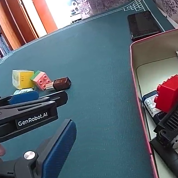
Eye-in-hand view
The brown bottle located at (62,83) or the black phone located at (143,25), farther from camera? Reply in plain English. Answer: the black phone
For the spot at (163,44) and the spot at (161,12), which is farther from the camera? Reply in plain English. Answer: The farther one is the spot at (161,12).
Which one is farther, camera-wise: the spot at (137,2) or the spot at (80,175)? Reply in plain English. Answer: The spot at (137,2), I'd say.
